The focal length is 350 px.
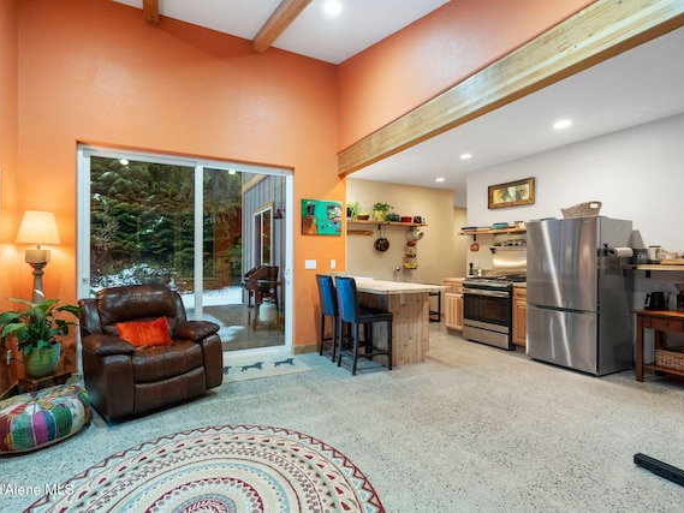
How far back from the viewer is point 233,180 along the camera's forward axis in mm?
4379

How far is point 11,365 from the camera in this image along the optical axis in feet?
10.2

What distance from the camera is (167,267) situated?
13.2 feet

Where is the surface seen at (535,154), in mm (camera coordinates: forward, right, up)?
(5070, 2748, 1456)

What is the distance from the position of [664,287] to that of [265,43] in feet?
17.1

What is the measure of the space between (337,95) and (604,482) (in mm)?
4861

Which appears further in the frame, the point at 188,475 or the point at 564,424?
the point at 564,424

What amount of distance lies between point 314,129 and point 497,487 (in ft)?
14.2

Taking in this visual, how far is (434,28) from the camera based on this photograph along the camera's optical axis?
11.3 feet

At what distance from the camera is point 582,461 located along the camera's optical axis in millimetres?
2176

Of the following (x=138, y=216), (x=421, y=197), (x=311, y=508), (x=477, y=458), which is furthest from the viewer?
(x=421, y=197)

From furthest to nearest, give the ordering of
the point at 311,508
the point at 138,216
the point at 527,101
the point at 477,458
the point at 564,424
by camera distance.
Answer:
the point at 138,216
the point at 527,101
the point at 564,424
the point at 477,458
the point at 311,508

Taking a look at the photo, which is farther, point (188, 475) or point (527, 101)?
point (527, 101)

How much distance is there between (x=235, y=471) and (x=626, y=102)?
4480 mm

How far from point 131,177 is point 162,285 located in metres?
1.30

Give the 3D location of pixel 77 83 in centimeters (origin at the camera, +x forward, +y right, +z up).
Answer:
(348, -267, 174)

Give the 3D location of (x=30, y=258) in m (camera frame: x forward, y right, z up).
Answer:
(3.06, -2.77, -0.02)

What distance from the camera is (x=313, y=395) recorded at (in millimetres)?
3171

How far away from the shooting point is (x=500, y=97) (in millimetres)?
2809

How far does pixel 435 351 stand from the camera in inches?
185

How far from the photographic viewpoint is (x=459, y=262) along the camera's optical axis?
25.5 ft

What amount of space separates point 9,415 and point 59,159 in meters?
2.44
